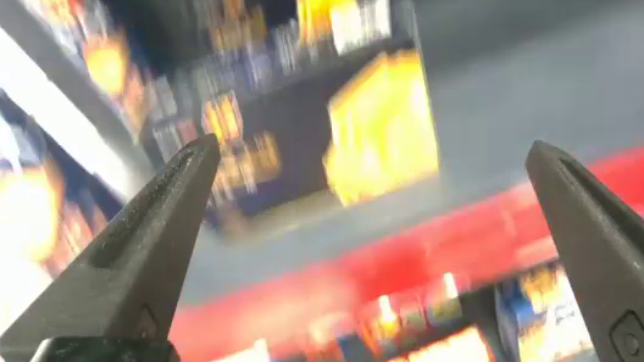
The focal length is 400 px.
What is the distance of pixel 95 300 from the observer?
2.84 inches

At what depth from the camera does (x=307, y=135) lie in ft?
0.739

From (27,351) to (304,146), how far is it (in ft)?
0.576

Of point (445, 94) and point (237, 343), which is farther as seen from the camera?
point (445, 94)

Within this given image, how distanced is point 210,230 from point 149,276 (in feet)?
0.655

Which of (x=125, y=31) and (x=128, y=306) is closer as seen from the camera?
(x=128, y=306)

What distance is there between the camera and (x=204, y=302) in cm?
24.8

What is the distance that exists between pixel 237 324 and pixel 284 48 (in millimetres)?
163

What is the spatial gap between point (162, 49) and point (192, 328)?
0.281 metres

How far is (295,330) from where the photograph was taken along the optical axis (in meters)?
0.244

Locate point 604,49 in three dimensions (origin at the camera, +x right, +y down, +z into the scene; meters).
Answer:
(0.213, -0.099, 0.288)

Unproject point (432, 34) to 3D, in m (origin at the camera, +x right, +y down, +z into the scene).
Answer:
(0.107, -0.142, 0.381)

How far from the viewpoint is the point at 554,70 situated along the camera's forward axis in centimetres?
29.1

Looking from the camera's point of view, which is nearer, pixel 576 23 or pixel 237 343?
pixel 237 343

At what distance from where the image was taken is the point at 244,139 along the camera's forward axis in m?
0.220

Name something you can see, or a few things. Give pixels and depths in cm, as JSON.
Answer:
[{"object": "dark blue cracker box", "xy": [317, 133], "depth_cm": 22.5}]

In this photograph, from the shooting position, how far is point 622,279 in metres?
0.078

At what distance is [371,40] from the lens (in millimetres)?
196
